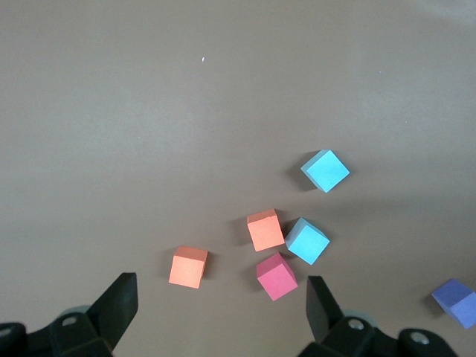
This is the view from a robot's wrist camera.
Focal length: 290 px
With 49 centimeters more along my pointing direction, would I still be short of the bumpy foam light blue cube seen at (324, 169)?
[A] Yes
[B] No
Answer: B
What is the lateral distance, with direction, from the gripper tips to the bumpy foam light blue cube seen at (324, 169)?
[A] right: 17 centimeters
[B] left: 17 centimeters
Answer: A
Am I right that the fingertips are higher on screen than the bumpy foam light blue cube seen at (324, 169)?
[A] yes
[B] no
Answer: B
